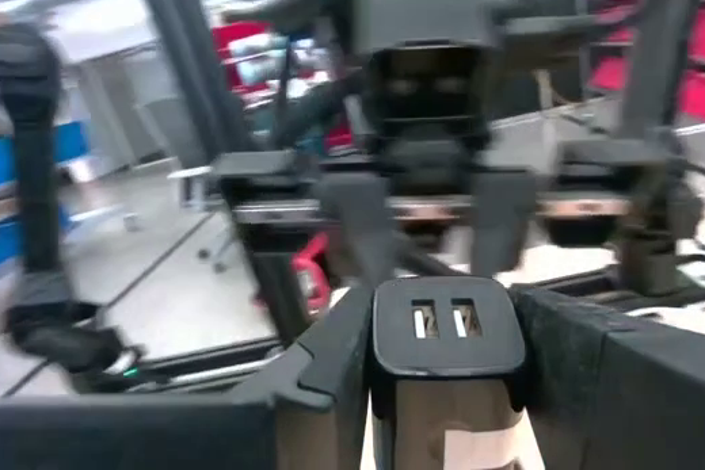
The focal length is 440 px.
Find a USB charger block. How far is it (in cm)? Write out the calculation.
Position in the image: (448, 333)
Edge pixels: (377, 373), (524, 373)
Size in pixels = 524 - 377 = 147 px
Real size: about 2.9 cm
Depth = focal length * real size / size in pixels = 440 * 2.9 / 147 = 8.7 cm
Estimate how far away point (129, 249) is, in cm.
343.4
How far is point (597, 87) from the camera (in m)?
3.22
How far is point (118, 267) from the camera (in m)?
3.14
